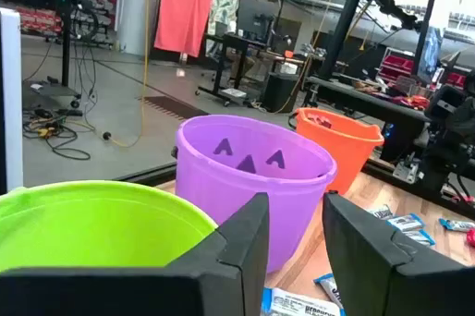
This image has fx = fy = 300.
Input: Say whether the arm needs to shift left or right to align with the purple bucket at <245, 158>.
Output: left
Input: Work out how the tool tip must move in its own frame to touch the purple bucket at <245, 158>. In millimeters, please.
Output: 45 mm left, 94 mm down, 291 mm forward
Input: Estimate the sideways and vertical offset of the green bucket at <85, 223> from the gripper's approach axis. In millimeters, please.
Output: 142 mm left, 65 mm down
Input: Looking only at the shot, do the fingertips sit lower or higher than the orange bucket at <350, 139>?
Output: lower
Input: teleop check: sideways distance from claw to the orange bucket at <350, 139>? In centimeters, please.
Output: 11.7 cm right
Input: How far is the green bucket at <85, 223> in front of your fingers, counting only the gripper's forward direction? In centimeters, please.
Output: 8.5 cm
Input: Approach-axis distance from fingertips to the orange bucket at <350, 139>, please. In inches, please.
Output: 14.1 in
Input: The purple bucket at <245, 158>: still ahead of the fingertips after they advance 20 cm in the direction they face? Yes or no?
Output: yes
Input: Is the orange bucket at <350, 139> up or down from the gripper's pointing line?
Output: down
